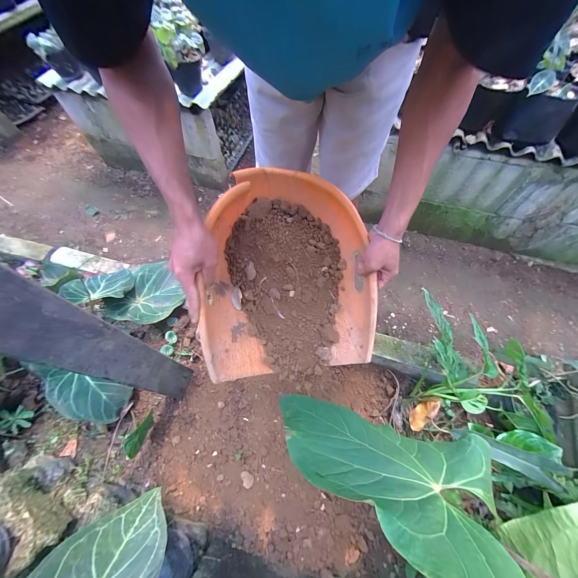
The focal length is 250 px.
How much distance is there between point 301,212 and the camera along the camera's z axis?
581mm

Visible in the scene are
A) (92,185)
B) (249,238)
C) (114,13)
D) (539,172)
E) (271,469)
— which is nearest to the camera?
(114,13)

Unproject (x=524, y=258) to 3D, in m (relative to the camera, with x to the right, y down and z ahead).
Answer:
(1.070, -0.138, 1.120)

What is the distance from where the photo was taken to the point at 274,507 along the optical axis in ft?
2.218

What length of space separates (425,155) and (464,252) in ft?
3.211

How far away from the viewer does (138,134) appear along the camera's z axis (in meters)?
0.358

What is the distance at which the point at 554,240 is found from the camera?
40.61 inches

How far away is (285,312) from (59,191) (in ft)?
5.291

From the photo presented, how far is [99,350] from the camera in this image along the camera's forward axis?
1.524 ft

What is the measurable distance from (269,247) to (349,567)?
831 millimetres

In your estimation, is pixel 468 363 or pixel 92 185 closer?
pixel 468 363

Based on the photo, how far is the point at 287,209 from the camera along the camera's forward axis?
57.5 cm

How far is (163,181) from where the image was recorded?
37.1 cm

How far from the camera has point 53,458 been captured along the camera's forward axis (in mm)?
696

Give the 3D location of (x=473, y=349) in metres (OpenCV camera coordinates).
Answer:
(0.693, 0.227, 0.926)

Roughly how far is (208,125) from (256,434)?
48.83 inches

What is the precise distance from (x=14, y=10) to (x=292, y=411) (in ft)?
8.621

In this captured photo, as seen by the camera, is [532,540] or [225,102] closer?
[532,540]

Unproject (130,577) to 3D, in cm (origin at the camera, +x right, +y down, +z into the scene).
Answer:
(-25.6, 46.6, 39.8)

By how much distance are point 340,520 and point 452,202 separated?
117.6 cm

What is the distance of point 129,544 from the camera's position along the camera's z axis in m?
0.458

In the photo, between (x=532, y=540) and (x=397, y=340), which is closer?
(x=532, y=540)

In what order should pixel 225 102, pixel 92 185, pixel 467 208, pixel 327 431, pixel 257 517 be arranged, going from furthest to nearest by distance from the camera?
pixel 225 102, pixel 92 185, pixel 467 208, pixel 257 517, pixel 327 431
